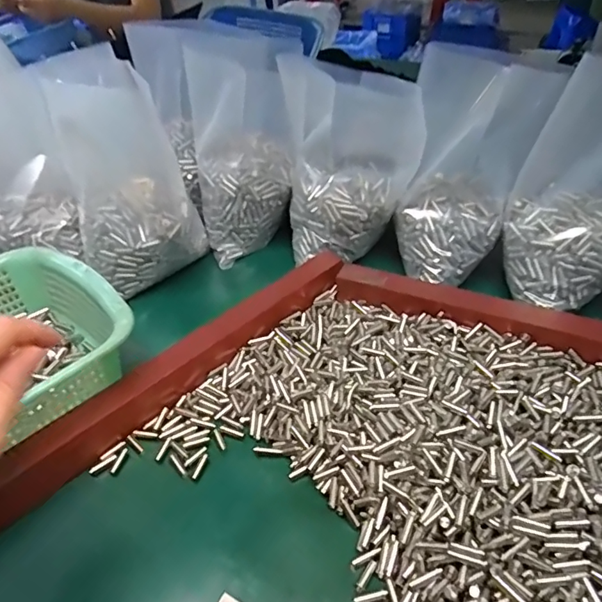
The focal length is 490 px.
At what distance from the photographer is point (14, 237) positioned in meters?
0.506

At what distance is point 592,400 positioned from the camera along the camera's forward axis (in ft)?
1.259

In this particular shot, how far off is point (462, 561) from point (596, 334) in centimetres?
24.1

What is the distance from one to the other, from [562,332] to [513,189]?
143 millimetres

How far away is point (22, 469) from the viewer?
1.111 ft

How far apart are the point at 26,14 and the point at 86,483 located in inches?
50.76

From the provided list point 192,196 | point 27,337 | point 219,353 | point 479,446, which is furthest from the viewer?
point 192,196

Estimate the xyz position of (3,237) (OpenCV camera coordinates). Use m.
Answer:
(-0.304, -0.065, 0.501)

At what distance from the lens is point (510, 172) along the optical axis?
0.461m

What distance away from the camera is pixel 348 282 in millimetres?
491

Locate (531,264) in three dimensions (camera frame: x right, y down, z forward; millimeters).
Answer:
(216, -35, 460)

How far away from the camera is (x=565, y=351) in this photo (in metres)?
0.418

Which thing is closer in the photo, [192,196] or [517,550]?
[517,550]

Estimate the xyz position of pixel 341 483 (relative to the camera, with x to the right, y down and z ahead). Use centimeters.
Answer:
(2.8, 12.8, 34.5)

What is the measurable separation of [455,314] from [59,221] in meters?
0.425

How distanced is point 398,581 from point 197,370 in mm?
231

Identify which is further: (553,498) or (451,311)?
(451,311)

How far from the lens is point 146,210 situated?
1.689 ft

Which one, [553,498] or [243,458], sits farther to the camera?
[243,458]

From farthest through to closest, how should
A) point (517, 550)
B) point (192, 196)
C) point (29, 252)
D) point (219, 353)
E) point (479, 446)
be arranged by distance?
point (192, 196)
point (29, 252)
point (219, 353)
point (479, 446)
point (517, 550)

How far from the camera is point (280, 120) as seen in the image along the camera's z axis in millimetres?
573

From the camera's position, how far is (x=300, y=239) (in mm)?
555

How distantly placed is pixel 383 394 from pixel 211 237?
309 millimetres
